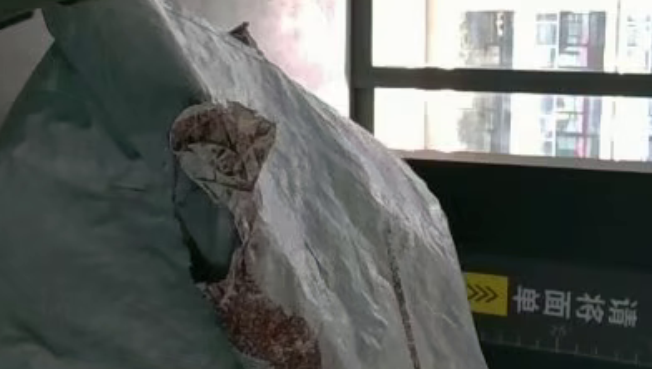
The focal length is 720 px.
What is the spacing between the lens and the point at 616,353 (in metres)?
0.349

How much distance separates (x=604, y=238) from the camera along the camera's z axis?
1.119 feet

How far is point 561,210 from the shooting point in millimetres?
347

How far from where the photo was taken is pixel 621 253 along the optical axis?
0.340 m

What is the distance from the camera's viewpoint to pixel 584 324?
13.88 inches

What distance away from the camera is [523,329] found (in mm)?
365
